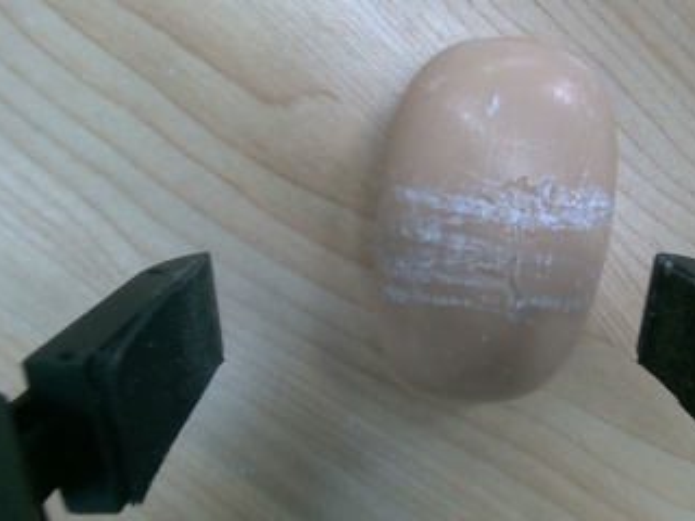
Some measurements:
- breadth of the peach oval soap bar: 5.6 cm
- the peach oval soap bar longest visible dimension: 8.8 cm
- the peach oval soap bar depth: 10.7 cm
